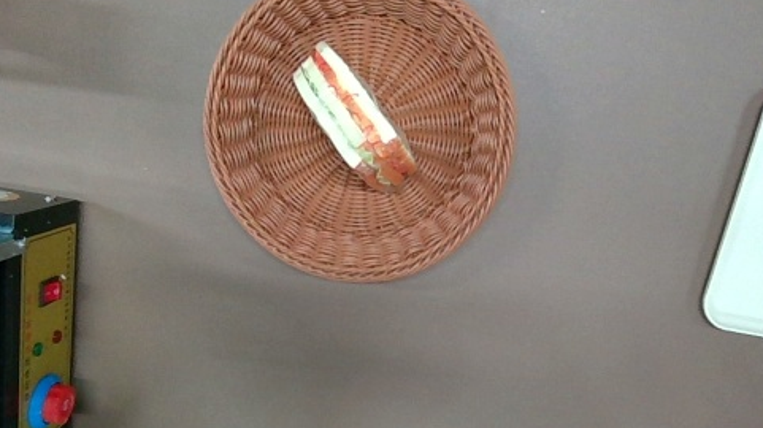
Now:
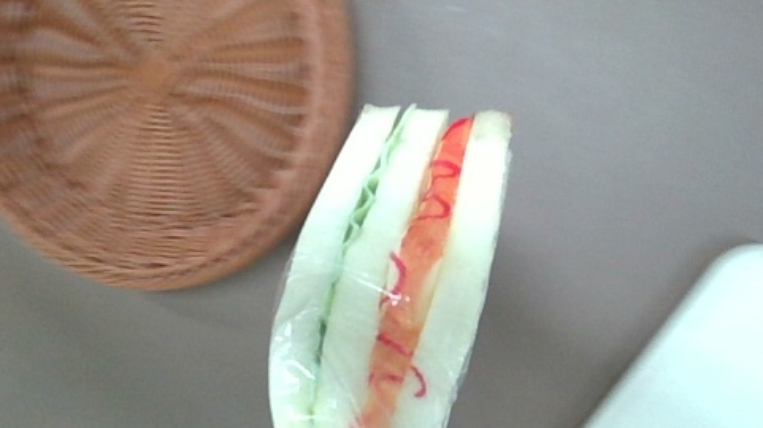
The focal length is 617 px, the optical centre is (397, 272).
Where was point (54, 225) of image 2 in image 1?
[329, 258]
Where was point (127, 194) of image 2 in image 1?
[362, 219]
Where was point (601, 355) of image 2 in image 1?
[712, 197]
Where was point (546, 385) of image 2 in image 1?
[684, 232]
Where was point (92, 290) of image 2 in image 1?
[350, 300]
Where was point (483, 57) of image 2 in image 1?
[571, 36]
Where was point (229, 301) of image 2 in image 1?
[452, 266]
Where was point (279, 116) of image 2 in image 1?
[453, 125]
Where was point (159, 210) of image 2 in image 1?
[388, 221]
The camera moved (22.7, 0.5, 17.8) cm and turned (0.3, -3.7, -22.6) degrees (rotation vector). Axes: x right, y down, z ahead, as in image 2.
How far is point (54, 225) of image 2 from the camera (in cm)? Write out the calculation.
Match in image 1: (329, 258)
Lens distortion: small
Without the rotation = (329, 258) rotated by (-0.3, 3.7, 22.6) degrees = (378, 244)
Shift in x = 378 - 54 = 324 px
Pixels from centre = 378 - 397 = -19 px
Depth = (focal length * move right - pixels from centre * move ahead) / shift = (617 * 22.7 - (-19) * 17.8) / 324 = (14005.9 - (-338.2)) / 324 = 14344.1 / 324 = 44.3 cm
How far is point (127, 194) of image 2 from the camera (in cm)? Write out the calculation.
Match in image 1: (362, 219)
Lens distortion: small
Without the rotation = (362, 219) rotated by (-0.3, 3.7, 22.6) degrees = (423, 221)
Shift in x = 423 - 127 = 296 px
Pixels from centre = 423 - 397 = 26 px
Depth = (focal length * move right - pixels from centre * move ahead) / shift = (617 * 22.7 - 26 * 17.8) / 296 = (14005.9 - 462.8) / 296 = 13543.1 / 296 = 45.8 cm
